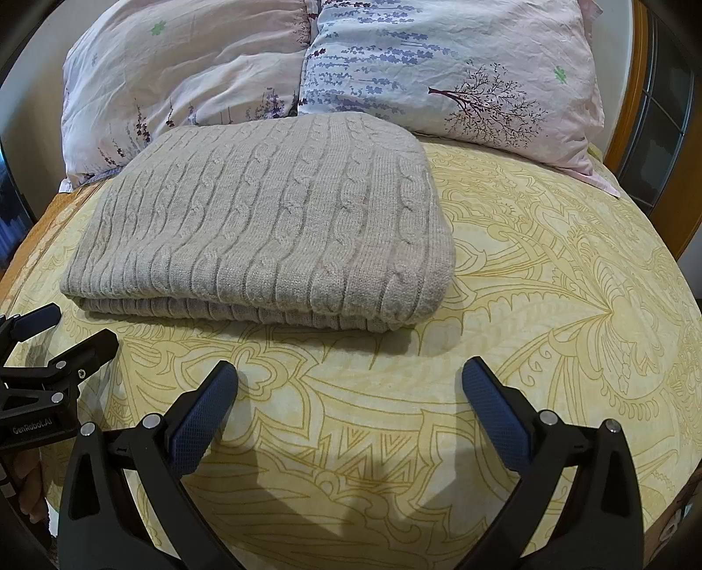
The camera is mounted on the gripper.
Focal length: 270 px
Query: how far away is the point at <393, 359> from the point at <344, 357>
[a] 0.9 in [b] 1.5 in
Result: a
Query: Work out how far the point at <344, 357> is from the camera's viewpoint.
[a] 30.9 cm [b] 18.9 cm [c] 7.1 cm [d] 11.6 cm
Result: d
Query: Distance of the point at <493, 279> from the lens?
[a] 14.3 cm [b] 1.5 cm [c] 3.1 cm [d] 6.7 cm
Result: a
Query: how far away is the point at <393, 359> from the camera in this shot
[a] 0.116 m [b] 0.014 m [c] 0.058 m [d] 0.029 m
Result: a
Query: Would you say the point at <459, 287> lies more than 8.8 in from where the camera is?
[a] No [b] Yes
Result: a
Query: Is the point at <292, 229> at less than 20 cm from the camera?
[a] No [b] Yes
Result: b
